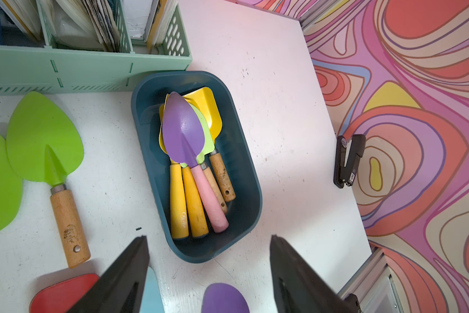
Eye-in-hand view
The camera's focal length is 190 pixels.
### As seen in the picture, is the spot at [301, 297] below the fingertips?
Yes

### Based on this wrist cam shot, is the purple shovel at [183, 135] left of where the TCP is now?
Yes

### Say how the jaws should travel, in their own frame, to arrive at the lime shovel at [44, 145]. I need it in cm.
left 20.1; down 2.2; forward 14.3

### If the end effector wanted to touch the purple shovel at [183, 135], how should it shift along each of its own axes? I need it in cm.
left 3.7; down 3.3; forward 19.5

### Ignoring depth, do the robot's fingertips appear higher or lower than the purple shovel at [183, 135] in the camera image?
Lower

